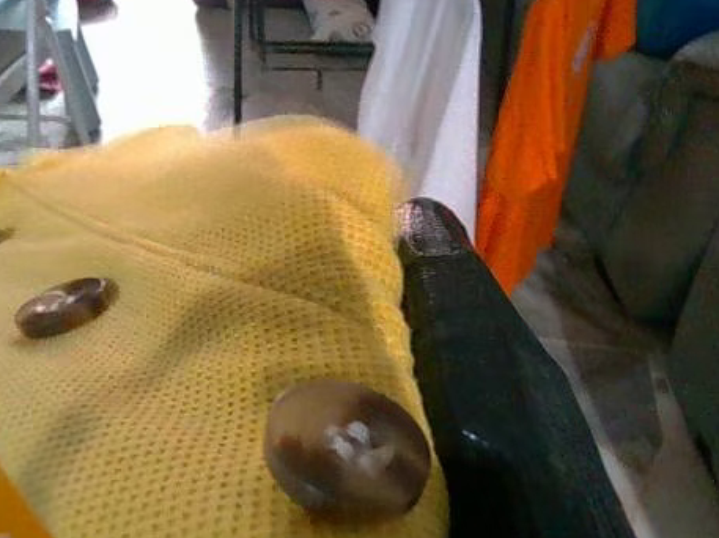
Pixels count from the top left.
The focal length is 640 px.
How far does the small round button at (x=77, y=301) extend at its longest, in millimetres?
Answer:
13 millimetres
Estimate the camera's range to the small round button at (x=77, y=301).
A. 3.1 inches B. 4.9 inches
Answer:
A.
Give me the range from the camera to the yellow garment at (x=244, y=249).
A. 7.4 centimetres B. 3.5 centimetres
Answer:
A.
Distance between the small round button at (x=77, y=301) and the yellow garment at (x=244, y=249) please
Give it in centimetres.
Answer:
2.3 centimetres
